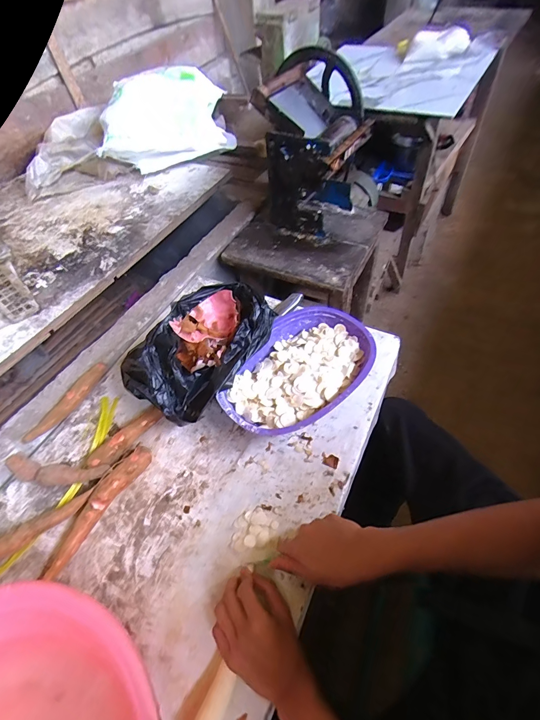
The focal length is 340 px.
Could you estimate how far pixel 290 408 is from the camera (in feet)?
1.949

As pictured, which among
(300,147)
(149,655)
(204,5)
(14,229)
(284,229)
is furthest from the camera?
(204,5)

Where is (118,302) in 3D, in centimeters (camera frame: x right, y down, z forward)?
(-77.1, -29.4, 175.1)

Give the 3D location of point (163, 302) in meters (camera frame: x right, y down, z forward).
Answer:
(-0.267, -0.144, 0.864)

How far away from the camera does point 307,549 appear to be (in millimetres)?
446

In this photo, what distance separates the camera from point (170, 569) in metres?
0.505

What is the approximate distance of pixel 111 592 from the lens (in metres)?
0.497

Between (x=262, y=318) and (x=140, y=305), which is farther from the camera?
(x=140, y=305)

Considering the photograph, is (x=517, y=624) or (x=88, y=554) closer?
(x=517, y=624)

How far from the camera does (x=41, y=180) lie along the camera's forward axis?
3.954 feet

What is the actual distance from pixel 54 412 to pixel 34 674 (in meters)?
0.403

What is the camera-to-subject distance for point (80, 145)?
50.29 inches

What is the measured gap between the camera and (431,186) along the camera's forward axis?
3.887 feet

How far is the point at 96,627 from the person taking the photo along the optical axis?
37.6cm

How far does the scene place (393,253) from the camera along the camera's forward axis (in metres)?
1.486

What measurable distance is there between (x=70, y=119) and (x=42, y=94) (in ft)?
0.387

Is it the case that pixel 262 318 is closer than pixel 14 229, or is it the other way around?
pixel 262 318

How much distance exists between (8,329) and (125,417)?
0.398m

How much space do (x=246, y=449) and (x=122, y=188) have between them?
1073mm

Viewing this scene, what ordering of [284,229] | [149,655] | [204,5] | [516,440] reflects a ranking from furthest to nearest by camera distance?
[204,5] > [516,440] > [284,229] > [149,655]

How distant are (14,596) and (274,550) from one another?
0.329 metres

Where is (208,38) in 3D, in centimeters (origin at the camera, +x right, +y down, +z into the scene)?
(-35.8, -188.6, 201.1)

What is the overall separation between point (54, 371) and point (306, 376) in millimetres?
1380
